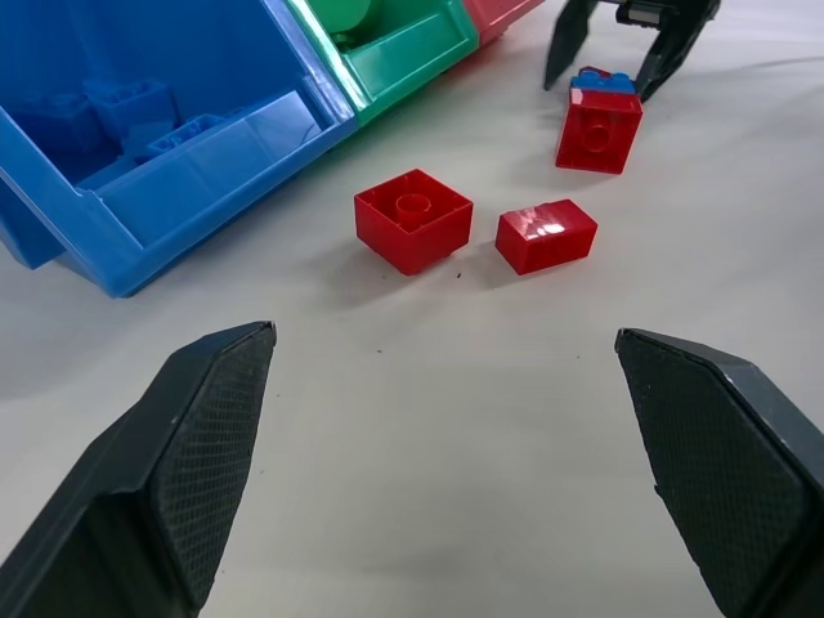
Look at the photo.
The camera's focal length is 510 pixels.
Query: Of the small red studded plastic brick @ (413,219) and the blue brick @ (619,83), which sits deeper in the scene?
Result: Probably the blue brick.
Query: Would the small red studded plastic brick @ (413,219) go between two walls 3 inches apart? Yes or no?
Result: yes
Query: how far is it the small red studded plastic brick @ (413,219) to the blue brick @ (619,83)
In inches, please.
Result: It comes to 5.6 inches.
